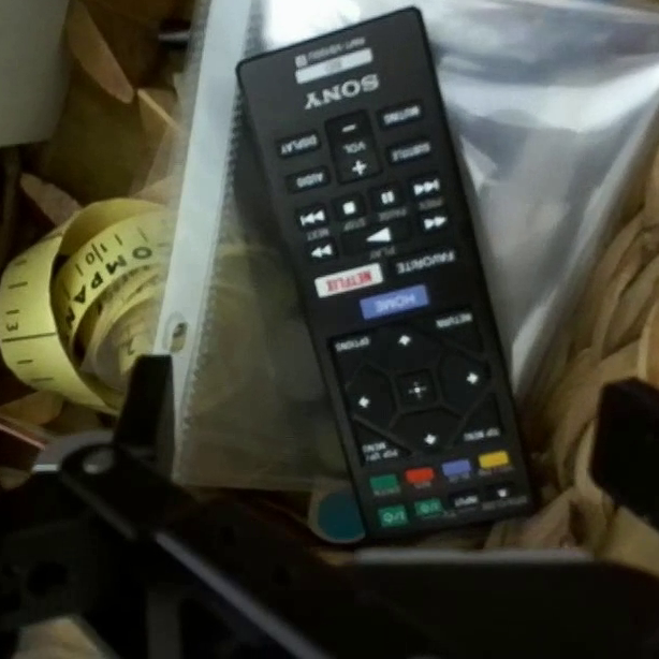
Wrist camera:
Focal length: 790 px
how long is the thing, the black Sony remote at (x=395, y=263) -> 12 cm, roughly.
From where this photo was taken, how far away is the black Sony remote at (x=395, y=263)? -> 19 cm from the camera.
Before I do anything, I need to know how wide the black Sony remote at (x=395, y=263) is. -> About 4 cm across.
